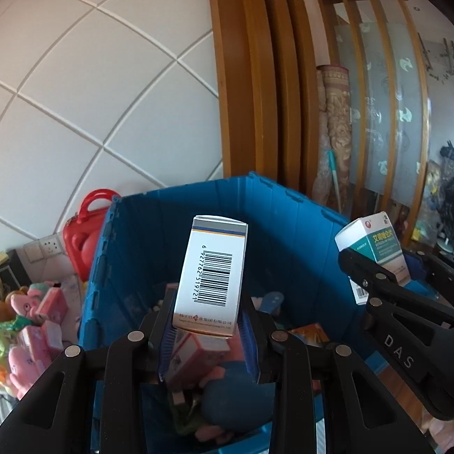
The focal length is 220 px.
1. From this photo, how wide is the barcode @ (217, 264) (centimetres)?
Around 1.5 centimetres, I'd say.
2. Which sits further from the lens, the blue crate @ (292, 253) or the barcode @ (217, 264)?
I think the blue crate.
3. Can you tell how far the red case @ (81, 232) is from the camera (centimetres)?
About 56.5 centimetres.
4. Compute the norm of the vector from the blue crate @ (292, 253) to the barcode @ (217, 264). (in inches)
I'd say 15.9 inches.
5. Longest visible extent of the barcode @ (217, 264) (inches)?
Approximately 1.0 inches.
